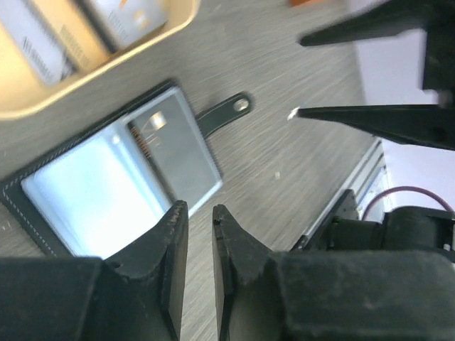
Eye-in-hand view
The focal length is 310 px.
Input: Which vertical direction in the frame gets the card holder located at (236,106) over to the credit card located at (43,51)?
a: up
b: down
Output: a
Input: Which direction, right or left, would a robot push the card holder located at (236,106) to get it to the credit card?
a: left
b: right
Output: a
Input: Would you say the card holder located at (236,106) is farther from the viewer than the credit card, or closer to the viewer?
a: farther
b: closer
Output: a
